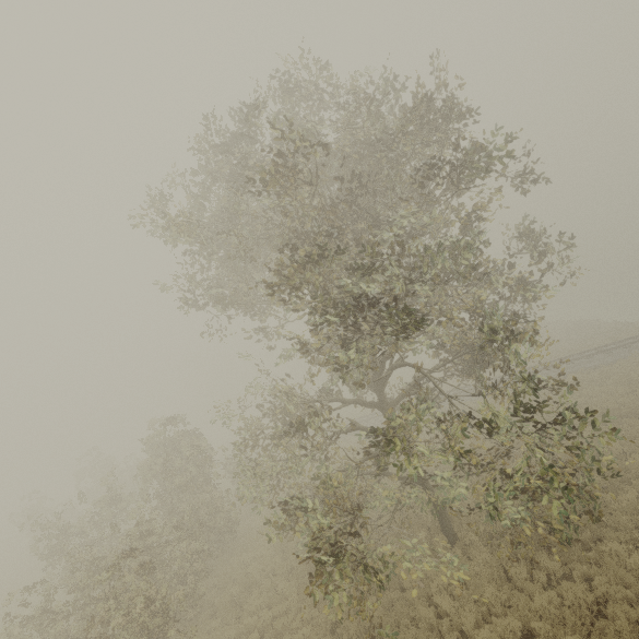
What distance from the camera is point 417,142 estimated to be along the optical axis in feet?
28.7

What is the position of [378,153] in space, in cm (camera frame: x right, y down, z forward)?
(159, -452, 935)

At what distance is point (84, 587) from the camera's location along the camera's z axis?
1200 centimetres

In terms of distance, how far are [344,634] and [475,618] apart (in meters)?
3.64

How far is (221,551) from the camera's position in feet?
57.5

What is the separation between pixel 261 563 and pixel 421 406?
40.3ft

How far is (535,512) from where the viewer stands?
8739mm

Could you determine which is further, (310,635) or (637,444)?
(637,444)

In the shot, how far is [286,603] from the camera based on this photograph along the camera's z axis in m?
12.3

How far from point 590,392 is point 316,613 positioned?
1853cm

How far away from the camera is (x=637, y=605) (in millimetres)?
8391

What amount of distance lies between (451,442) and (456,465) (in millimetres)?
2003

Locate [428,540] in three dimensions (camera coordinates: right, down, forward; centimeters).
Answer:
(396, 800, 1303)

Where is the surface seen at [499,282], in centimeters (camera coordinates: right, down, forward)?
(590, -125, 1151)

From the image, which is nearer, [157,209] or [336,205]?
[336,205]

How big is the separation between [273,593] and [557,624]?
911cm

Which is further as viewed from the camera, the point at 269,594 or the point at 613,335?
the point at 613,335

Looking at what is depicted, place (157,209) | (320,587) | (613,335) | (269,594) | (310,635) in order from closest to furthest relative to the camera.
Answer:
(320,587), (310,635), (157,209), (269,594), (613,335)

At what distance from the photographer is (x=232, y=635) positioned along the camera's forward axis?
12.1m

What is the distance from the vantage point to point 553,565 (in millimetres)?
10036

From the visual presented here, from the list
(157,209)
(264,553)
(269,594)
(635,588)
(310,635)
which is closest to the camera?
(635,588)

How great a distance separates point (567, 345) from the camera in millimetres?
33752
